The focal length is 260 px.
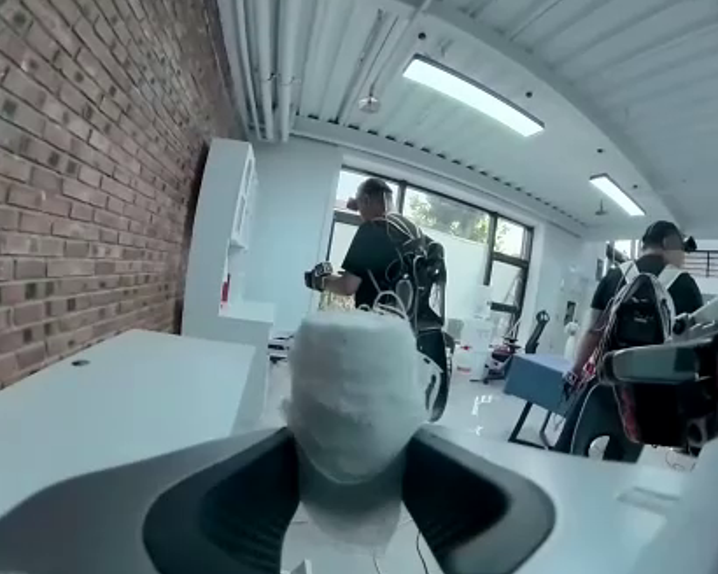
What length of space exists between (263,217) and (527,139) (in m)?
3.043

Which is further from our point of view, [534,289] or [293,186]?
[534,289]

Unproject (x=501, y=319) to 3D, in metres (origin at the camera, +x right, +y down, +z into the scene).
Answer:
(2.432, 0.533, 4.189)

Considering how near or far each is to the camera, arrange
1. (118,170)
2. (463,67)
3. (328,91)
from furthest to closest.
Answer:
(328,91) > (463,67) > (118,170)

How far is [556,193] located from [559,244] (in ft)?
3.694

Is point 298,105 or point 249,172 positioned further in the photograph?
point 298,105

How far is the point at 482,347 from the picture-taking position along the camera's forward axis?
3354 millimetres

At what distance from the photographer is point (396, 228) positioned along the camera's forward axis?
116.7 centimetres

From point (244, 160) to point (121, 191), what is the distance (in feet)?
2.966

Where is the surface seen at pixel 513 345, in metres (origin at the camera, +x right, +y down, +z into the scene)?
(2.268, 0.837, 3.508)

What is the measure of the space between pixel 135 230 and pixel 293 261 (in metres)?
2.001

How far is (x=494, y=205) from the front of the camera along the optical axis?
3.860 metres

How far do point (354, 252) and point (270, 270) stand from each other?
6.214 ft

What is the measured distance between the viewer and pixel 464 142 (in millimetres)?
2866

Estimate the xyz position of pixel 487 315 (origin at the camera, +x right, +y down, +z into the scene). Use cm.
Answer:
(178.7, 38.8, 346.1)

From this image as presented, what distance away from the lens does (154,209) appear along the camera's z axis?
3.470ft

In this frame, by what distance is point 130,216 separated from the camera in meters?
0.861

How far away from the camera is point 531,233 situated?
4274 millimetres

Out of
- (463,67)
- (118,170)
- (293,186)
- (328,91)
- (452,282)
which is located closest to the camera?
(118,170)

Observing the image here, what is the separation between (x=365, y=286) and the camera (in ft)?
3.964

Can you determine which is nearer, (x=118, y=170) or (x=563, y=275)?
(x=118, y=170)

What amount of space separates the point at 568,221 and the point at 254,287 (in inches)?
213.63

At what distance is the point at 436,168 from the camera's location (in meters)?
3.322
